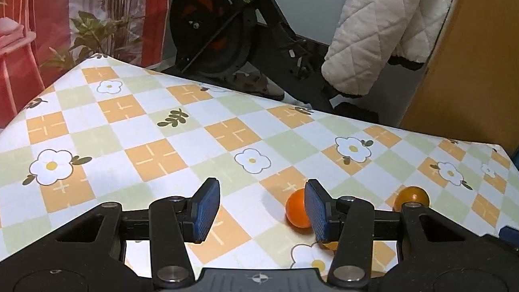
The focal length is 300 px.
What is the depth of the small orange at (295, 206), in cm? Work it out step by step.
True span ≈ 3.6 cm
Opposite edges: (293, 192), (299, 228)
Span in pixels = √((299 − 293)² + (228 − 192)²) = 36 px
Depth = focal length × true span / span in pixels = 300 × 3.6 / 36 = 30.0 cm
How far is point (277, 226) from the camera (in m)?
0.288
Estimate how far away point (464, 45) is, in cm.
53.5
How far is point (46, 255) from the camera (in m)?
0.055
